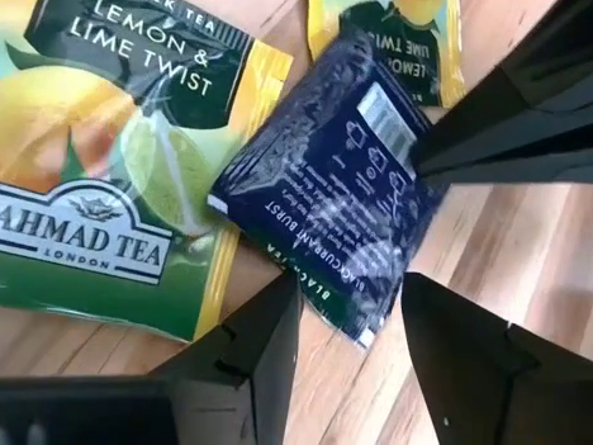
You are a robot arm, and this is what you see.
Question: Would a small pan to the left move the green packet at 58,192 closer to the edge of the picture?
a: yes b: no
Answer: b: no

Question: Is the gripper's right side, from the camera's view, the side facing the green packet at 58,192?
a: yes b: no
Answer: b: no

